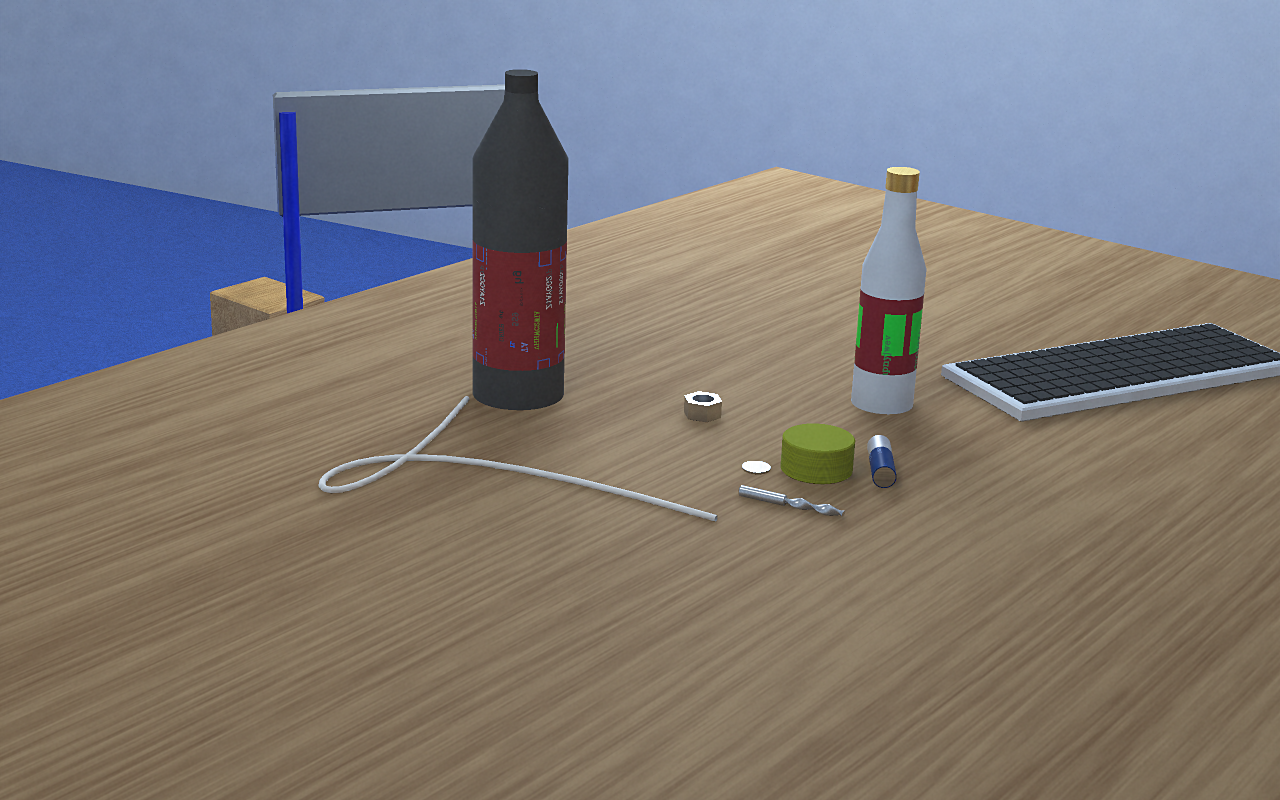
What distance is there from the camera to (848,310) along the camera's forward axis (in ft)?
6.537

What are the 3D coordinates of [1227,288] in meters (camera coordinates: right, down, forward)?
(0.696, -0.132, 2.117)

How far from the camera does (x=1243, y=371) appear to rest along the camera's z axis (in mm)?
1816

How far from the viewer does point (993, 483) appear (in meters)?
1.567

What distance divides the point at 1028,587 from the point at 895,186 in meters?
0.433

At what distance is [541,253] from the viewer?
1635mm

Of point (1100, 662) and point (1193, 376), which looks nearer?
point (1100, 662)

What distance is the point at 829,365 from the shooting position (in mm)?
1828

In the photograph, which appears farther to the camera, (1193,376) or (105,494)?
(1193,376)

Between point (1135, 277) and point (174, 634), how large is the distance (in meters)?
1.311

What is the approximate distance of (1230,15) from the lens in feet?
12.952

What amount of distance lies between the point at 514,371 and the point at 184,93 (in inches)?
156.83

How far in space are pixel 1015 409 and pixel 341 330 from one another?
0.698 m

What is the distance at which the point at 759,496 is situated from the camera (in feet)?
4.960

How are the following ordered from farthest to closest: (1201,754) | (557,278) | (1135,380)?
(1135,380) > (557,278) > (1201,754)

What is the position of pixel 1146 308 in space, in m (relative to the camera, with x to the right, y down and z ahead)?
(0.577, -0.104, 2.036)

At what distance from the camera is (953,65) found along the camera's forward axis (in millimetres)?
4265
